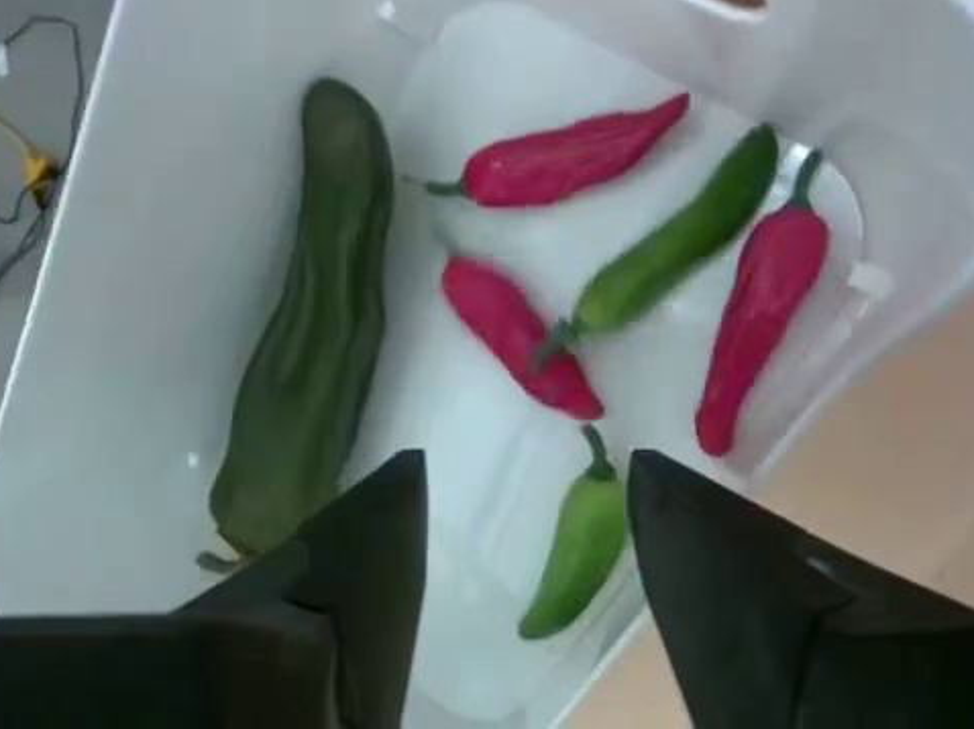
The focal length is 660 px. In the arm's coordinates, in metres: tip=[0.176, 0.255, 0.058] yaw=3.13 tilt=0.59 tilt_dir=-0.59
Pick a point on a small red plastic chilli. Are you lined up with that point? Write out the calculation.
Small red plastic chilli: pixel (783, 253)
Spot straight below the gripper: (630, 437)
Gap right in the picture ≈ 0.036 m
Gap up in the picture ≈ 0.041 m
Picture right, in the arm's axes = (cos(yaw), sin(yaw)) = (cos(3.13), sin(3.13)) = (-1.000, 0.012)
Picture up, in the arm's axes = (-sin(yaw), cos(yaw)) = (-0.012, -1.000)
Move = gap right · picture right + gap up · picture up = 0.036 · (-1.000, 0.012) + 0.041 · (-0.012, -1.000) = (-0.036, -0.041) m
Target = tip + move = (0.176, 0.255) + (-0.036, -0.041) = (0.140, 0.214) m
Distance to move = √((-0.036)² + (-0.041)²) = 0.055 m
Lined up (within 0.02 m)? 0.055 ≥ 0.02, so no
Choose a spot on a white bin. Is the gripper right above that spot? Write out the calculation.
White bin: pixel (883, 78)
Spot straight below the gripper: (630, 437)
Gap right in the picture ≈ 0.050 m
Gap up in the picture ≈ 0.058 m
Picture right, in the arm's axes = (cos(yaw), sin(yaw)) = (cos(3.13), sin(3.13)) = (-1.000, 0.012)
Picture up, in the arm's axes = (-sin(yaw), cos(yaw)) = (-0.012, -1.000)
Move = gap right · picture right + gap up · picture up = 0.050 · (-1.000, 0.012) + 0.058 · (-0.012, -1.000) = (-0.051, -0.057) m
Target = tip + move = (0.176, 0.255) + (-0.051, -0.057) = (0.125, 0.198) m
Distance to move = √((-0.051)² + (-0.057)²) = 0.076 m
Lined up (within 0.02 m)? 0.076 ≥ 0.02, so no
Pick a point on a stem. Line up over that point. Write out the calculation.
Stem: pixel (797, 200)
Spot straight below the gripper: (630, 437)
Gap right in the picture ≈ 0.037 m
Gap up in the picture ≈ 0.052 m
Picture right, in the arm's axes = (cos(yaw), sin(yaw)) = (cos(3.13), sin(3.13)) = (-1.000, 0.012)
Picture up, in the arm's axes = (-sin(yaw), cos(yaw)) = (-0.012, -1.000)
Move = gap right · picture right + gap up · picture up = 0.037 · (-1.000, 0.012) + 0.052 · (-0.012, -1.000) = (-0.038, -0.052) m
Target = tip + move = (0.176, 0.255) + (-0.038, -0.052) = (0.138, 0.203) m
Distance to move = √((-0.038)² + (-0.052)²) = 0.064 m
Already lined up (within 0.02 m)? 0.064 ≥ 0.02, so no
